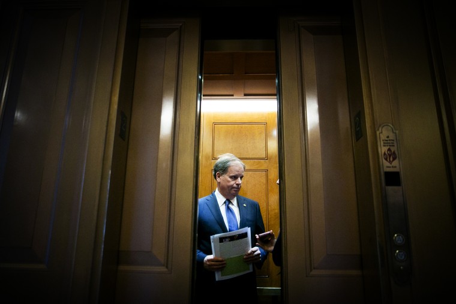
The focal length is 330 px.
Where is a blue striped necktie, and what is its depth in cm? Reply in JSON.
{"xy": [231, 217], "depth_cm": 188.2}
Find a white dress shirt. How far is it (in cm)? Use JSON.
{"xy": [224, 210], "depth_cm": 189.4}
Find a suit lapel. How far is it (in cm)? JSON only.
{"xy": [216, 211], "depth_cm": 181.7}
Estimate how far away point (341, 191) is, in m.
1.296
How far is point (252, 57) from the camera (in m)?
2.119
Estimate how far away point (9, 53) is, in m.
1.329
